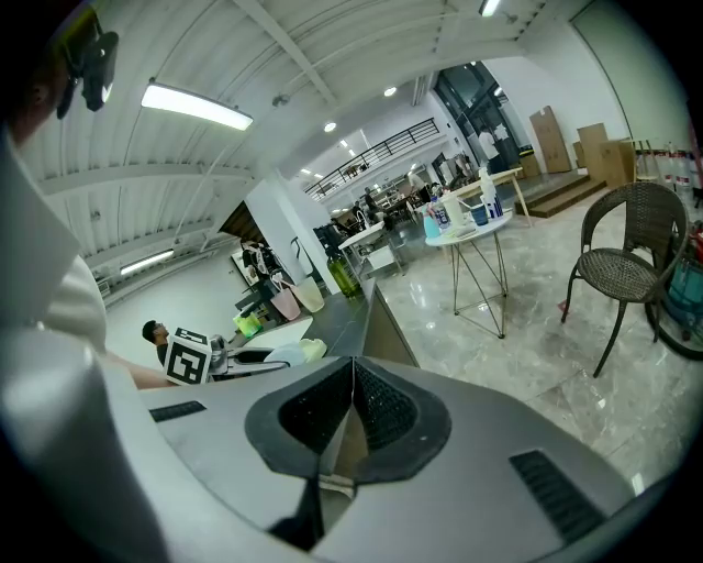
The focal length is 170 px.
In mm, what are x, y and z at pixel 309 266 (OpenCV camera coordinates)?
(-979, -144, 3483)

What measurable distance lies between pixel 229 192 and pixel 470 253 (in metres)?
4.217

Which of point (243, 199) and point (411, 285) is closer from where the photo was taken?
point (411, 285)

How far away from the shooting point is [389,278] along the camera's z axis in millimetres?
2520

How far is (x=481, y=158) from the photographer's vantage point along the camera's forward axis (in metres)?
4.542

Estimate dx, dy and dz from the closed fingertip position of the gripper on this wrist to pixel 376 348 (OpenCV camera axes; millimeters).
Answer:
(49, 95, 204)

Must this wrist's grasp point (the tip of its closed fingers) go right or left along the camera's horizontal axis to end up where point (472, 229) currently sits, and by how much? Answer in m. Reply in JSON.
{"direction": "right", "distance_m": 0.568}

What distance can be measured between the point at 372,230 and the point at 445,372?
1931 millimetres

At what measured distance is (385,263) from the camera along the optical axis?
7.772ft

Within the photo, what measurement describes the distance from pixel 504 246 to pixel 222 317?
6409 mm

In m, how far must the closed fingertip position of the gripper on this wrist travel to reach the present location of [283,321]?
0.569

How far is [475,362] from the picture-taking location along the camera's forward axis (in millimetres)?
754

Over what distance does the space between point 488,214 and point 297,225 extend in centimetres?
267.6

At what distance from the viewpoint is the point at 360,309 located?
37.7cm

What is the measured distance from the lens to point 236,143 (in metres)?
1.726

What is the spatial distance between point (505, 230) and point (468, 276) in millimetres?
1243

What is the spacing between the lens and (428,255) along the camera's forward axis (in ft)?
8.287

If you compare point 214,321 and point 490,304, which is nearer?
point 490,304

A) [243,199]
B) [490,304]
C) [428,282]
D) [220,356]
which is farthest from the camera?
[243,199]

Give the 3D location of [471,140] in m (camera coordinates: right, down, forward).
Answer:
(4.407, -5.017, 4.438)

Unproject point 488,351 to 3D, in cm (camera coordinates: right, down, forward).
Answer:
(77.7, 45.4, 75.8)

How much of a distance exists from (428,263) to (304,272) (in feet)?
8.451

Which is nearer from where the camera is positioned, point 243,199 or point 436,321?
point 436,321

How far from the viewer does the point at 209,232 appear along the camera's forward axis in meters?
3.191

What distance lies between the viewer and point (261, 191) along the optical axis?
291.2cm

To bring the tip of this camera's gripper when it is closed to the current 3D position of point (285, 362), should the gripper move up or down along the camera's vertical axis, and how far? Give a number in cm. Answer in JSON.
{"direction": "down", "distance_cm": 9.6}

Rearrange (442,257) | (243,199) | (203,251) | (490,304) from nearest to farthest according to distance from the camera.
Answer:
(490,304) < (442,257) < (243,199) < (203,251)
